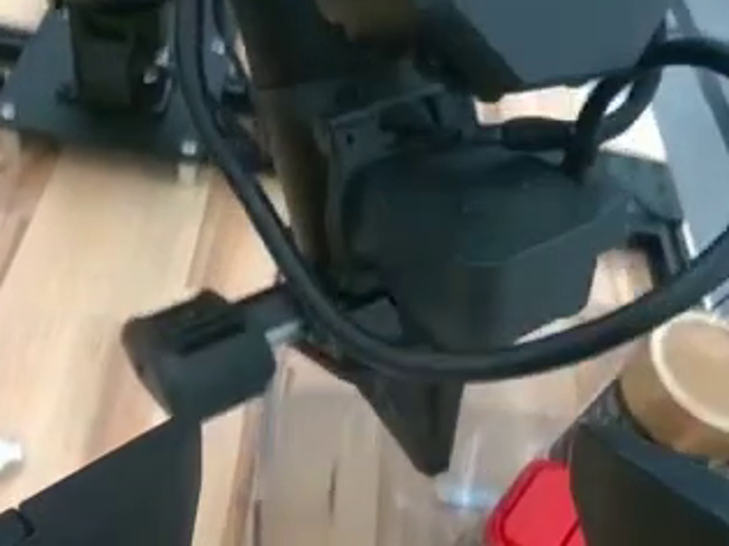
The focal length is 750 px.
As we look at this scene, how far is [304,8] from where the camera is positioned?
21.0 cm

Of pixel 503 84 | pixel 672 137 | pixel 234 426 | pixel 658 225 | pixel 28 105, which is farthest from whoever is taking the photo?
pixel 672 137

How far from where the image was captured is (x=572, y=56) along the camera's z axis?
0.156 metres

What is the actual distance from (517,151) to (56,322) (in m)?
0.263

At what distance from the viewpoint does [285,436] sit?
1.206ft

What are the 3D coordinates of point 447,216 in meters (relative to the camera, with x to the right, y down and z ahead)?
(0.021, -0.014, 0.198)

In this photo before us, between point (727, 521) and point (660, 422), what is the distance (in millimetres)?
241

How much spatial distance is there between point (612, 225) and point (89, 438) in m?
0.256

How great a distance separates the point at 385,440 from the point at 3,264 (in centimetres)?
22.3

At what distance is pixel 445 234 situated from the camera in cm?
19.5

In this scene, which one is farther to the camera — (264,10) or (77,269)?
(77,269)

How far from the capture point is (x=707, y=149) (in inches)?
87.47

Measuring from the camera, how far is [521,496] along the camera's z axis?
0.260 m

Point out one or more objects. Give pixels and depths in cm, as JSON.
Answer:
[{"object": "tan-lidded jar", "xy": [711, 382], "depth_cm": 30.0}]

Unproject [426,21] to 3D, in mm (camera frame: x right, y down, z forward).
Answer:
(12, -49, 150)

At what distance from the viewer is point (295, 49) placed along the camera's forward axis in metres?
0.215

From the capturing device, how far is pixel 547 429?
1.335 ft

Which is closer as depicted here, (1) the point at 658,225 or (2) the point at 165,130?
(2) the point at 165,130
